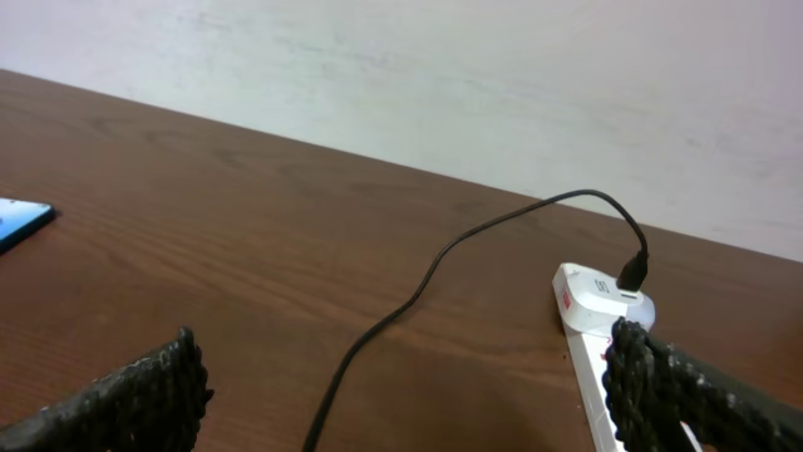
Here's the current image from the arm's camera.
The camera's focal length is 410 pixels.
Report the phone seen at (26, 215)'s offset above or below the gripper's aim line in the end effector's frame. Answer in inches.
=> Shift 2.9 inches down.
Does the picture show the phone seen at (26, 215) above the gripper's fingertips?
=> Yes.
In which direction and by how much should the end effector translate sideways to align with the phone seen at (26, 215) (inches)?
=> Just about 13.2 inches left.
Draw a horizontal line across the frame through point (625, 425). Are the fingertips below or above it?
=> In the frame, the fingertips are above point (625, 425).
